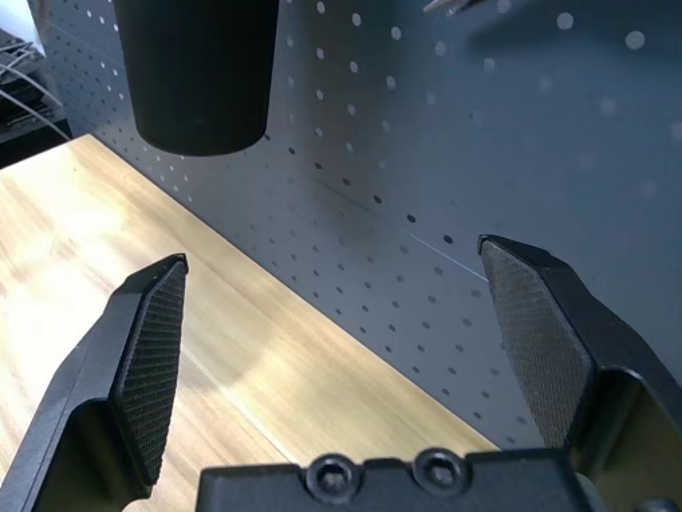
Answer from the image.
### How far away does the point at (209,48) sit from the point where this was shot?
It's roughly 18.3 centimeters from the lens.

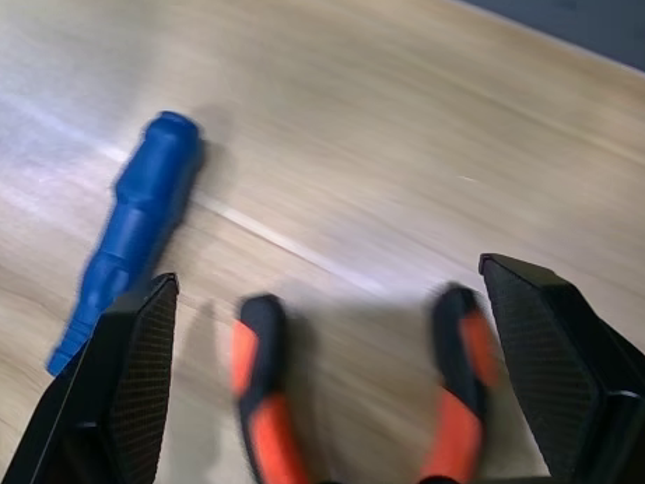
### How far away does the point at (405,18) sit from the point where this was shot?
It's roughly 19.4 centimeters from the lens.

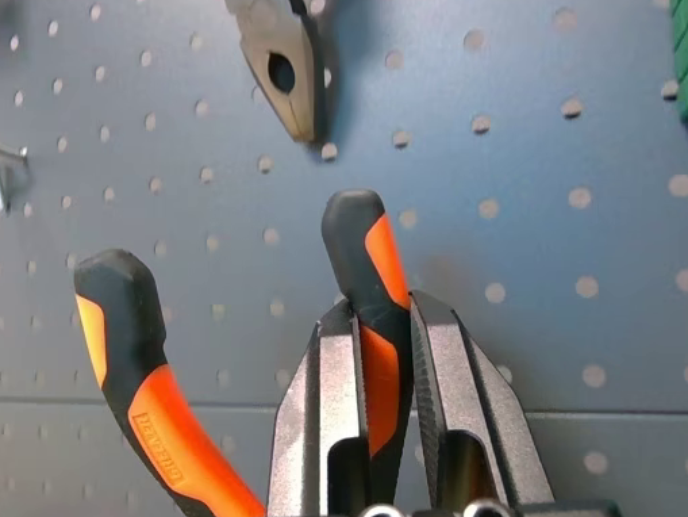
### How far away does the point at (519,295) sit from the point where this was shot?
It's roughly 18.4 centimeters from the lens.

